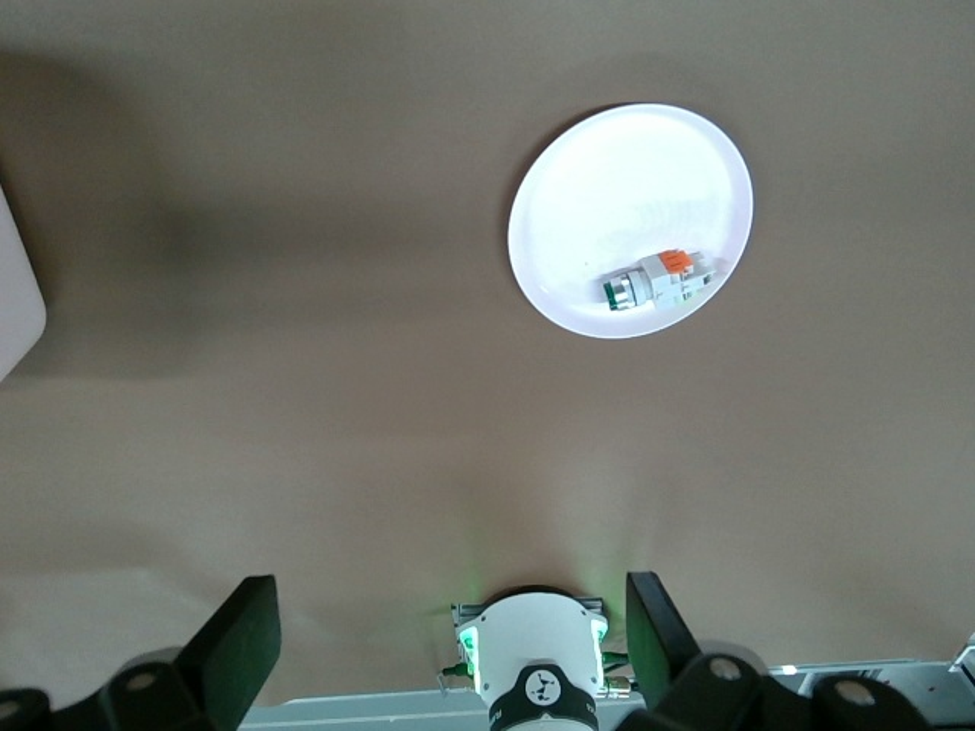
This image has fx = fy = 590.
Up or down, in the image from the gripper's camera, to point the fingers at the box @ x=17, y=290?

Up, in the camera frame.

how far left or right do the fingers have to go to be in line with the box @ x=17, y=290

13.0 inches left.

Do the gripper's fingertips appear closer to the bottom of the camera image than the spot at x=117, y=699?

No.

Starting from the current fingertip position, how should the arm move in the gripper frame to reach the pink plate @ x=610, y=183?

4.0 inches right, 6.5 inches up and 11.6 inches forward in the gripper frame.

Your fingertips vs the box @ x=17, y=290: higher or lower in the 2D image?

In the 2D image, the fingertips appear lower than the box @ x=17, y=290.

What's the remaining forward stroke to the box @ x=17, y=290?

About 10.8 inches.

